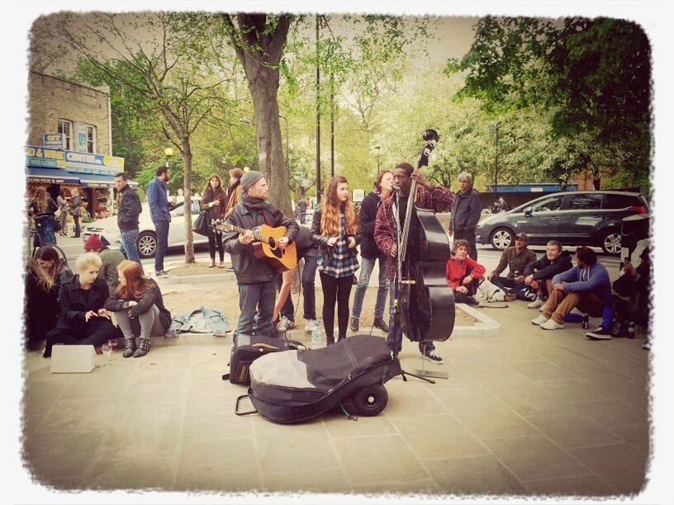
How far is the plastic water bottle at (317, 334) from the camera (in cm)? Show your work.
Opposite edges: (317, 319), (316, 348)
Physical span ≈ 31.5 cm
Apparent span = √((317 − 316)² + (348 − 319)²) = 29 px
Focal length ≈ 540 px
Depth = focal length × physical span / apparent span = 540 × 31.5 / 29 = 586.6 cm
